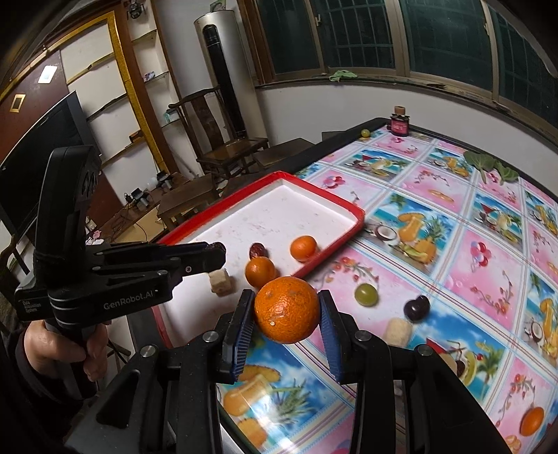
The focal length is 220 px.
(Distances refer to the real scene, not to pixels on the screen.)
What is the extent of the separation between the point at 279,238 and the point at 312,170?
211 millimetres

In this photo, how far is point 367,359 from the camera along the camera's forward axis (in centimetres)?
6.2

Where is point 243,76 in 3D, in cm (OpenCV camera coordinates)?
(-33.2, -137.4, 159.2)

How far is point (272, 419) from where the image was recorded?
137mm

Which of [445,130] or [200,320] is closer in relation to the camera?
[200,320]

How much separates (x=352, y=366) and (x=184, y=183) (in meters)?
1.882

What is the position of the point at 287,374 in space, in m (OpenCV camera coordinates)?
(0.007, 0.141, 0.172)

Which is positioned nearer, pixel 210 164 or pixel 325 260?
pixel 325 260

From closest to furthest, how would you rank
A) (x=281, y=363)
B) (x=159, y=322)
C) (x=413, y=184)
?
(x=281, y=363) < (x=159, y=322) < (x=413, y=184)

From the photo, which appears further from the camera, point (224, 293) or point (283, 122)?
point (283, 122)

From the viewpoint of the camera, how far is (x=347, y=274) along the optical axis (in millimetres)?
247

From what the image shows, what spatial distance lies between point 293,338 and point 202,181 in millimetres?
1290

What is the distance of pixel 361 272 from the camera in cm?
24.3

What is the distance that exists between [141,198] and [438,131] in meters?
2.198

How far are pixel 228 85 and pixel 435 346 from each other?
1982mm

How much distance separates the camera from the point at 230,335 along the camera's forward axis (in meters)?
0.078

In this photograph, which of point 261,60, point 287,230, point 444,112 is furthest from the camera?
point 261,60

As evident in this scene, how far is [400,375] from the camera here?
0.058m

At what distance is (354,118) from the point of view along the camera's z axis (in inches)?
54.05

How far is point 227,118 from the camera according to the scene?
1701 millimetres

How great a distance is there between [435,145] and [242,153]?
4.036ft

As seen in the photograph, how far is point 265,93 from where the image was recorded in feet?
5.965

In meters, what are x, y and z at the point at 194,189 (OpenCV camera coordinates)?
(-0.504, -0.228, 1.202)
